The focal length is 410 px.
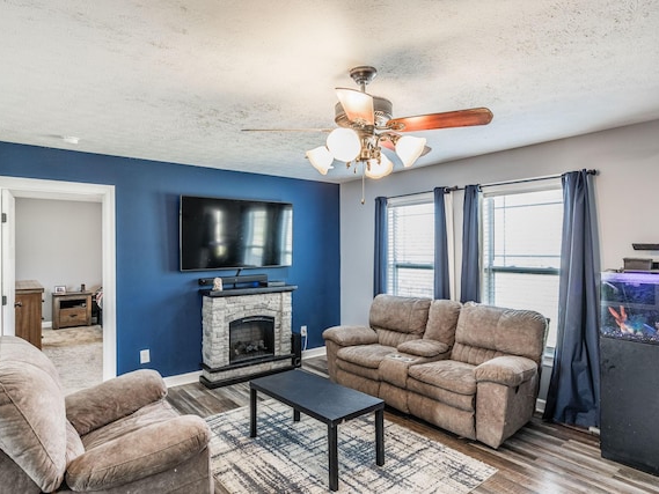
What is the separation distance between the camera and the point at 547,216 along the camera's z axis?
151 inches

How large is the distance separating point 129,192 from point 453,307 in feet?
11.5

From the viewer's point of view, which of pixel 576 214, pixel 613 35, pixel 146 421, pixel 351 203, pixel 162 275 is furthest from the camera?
pixel 351 203

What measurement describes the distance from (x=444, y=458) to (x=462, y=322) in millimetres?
1334

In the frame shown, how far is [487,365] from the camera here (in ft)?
10.3

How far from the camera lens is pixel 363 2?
1.60 m

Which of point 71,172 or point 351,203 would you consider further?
point 351,203

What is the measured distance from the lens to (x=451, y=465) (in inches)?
111

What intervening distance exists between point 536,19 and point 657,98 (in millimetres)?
1560

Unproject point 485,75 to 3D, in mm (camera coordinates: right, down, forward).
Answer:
(879, -964, 2330)

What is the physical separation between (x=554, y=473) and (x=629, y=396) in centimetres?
75

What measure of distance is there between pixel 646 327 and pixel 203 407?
365cm

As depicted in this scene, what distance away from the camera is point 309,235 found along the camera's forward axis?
5.74 metres

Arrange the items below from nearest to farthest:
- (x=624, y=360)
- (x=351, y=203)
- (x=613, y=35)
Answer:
(x=613, y=35)
(x=624, y=360)
(x=351, y=203)

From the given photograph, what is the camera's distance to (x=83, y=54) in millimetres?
2036

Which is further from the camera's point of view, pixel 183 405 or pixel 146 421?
pixel 183 405

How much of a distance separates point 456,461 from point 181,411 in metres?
2.44

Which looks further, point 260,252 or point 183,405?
point 260,252

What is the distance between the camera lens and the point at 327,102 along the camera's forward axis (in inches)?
108

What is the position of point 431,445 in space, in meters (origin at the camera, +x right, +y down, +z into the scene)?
(0.77, 1.50, 3.11)

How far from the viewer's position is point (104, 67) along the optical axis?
7.17 ft

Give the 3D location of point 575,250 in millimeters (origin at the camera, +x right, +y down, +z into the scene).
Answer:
(2033, 28, 3434)

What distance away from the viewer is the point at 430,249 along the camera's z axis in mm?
4880
